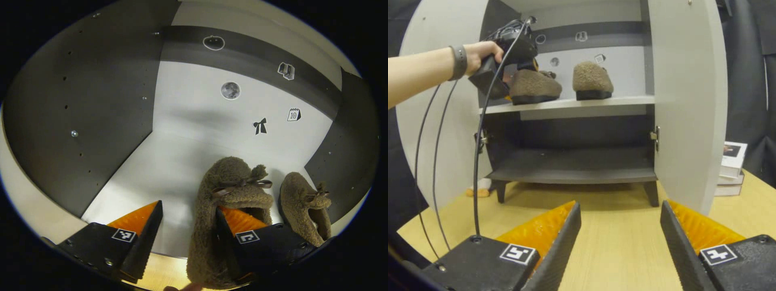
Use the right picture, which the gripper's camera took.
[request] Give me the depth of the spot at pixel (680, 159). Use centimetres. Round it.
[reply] 25 cm.
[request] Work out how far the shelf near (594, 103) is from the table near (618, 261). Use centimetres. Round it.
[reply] 37 cm.
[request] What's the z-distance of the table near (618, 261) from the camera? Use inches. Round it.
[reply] 12 in.
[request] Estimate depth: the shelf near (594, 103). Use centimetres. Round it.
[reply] 38 cm.
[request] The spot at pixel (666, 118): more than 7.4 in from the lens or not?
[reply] Yep.
